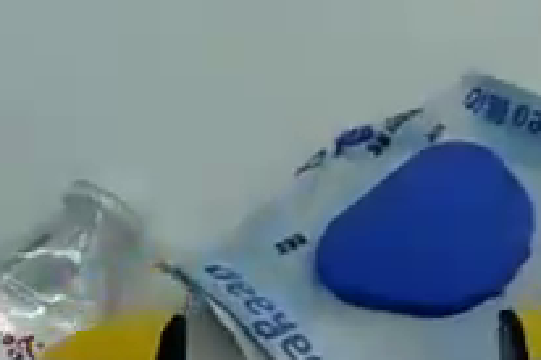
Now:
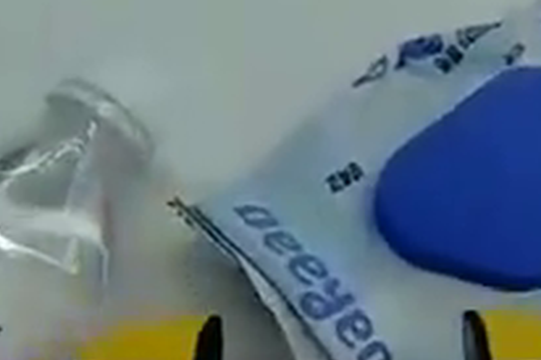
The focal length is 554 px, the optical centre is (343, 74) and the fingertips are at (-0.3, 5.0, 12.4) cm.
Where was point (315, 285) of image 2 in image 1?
[264, 315]
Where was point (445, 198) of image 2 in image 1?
[375, 251]
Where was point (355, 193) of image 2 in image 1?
[300, 254]
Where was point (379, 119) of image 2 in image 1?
[319, 198]
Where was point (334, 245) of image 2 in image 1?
[282, 290]
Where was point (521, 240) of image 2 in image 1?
[440, 277]
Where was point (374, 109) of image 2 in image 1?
[314, 190]
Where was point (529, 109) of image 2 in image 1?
[447, 175]
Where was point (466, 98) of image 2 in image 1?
[391, 173]
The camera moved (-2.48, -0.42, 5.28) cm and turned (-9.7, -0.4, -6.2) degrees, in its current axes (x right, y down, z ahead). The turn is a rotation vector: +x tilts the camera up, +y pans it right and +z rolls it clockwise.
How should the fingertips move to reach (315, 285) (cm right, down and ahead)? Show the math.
Same point in image 1: (264, 315)
Lens distortion: too large to triangulate
Estimated depth ≈ 13.0 cm
Right of the camera ≈ -0.7 cm
Down from the camera ≈ 5.2 cm
Offset = (right, down, depth) - fingertips = (-0.7, 5.2, 13.0) - (-0.3, 5.0, 12.4) = (-0.4, 0.2, 0.6) cm
Between the fingers? maybe
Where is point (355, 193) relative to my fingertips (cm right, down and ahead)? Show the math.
Same point in image 1: (300, 254)
Lens distortion: small
With the camera's turn undone = (300, 254) rotated by (9.7, 0.4, 6.2) degrees = (292, 150)
Shift in x = 292 - 355 = -63 px
Pixels from centre = 292 - 343 = -51 px
Depth = (focal length × move right - pixels from centre × move ahead) / shift = (554 × (-2.48) - (-51) × 5.28) / (-63) = (-1373.92 - (-269.28)) / (-63) = -1104.64 / (-63) = 17.5 cm
Right of the camera = (x - centre x) × depth / focal length = (355 - 343) × 17.5 / 554 = 0.4 cm
Down from the camera = (y - centre y) × depth / focal length = (193 - 74) × 17.5 / 554 = 3.8 cm
Offset = (right, down, depth) - fingertips = (0.4, 3.8, 17.5) - (-0.3, 5.0, 12.4) = (0.7, -1.2, 5.1) cm
Between the fingers? no
